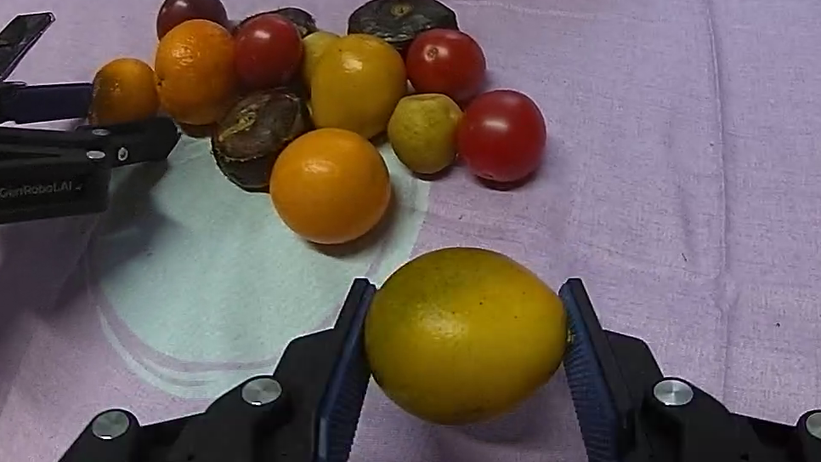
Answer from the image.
- the yellow lemon depth value: 0.090 metres.
- the yellow lemon_width: 0.036 metres.
